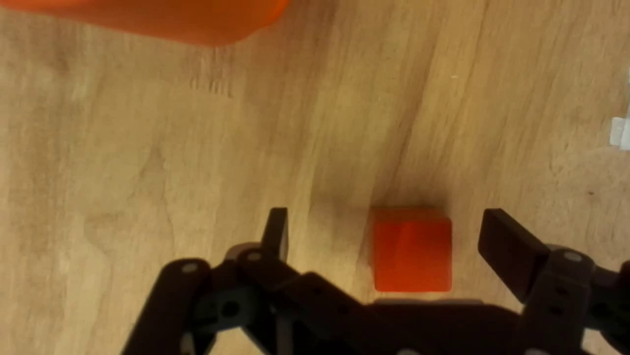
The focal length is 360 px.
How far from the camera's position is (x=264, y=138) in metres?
0.181

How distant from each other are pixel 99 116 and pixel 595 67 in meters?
0.241

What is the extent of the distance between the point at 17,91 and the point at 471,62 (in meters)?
0.229

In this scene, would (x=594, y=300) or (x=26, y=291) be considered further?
(x=26, y=291)

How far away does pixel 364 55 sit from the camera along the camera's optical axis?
17.2 cm

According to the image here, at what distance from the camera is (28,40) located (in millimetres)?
183

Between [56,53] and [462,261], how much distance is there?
0.231m

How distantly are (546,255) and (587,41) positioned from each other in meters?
0.108

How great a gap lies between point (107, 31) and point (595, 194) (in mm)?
251

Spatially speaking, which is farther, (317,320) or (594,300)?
(594,300)

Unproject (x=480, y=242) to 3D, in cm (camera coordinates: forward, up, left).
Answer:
(16.1, -2.8, -7.3)

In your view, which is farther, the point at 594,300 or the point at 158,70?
the point at 158,70

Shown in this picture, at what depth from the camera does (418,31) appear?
168 millimetres

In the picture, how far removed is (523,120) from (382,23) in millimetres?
81

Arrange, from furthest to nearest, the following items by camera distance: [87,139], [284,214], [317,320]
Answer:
[87,139] > [284,214] > [317,320]

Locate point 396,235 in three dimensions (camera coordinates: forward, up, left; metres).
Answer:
(0.163, -0.025, -0.036)

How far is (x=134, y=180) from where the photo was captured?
190mm

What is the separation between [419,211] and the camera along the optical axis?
17.5 centimetres

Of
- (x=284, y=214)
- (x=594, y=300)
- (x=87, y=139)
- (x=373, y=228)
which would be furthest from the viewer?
(x=87, y=139)

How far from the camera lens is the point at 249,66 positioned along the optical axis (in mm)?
177

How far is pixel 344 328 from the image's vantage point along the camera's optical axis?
0.257ft

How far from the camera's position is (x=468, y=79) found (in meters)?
0.170

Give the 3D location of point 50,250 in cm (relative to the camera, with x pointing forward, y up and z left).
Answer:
(20.0, -3.9, 14.7)
